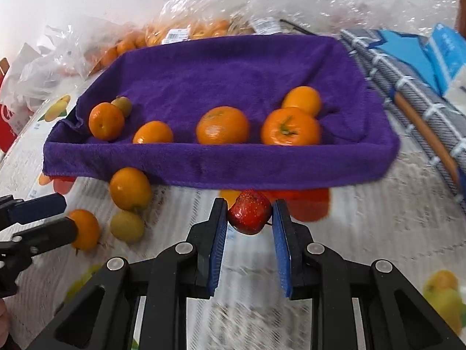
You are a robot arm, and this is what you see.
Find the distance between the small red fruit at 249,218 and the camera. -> Maybe 11.1 centimetres.
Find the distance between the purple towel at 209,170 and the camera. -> Maybe 15.6 centimetres.
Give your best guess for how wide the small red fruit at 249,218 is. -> Probably around 2.0 centimetres.
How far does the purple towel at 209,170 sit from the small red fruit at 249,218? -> approx 5.6 centimetres
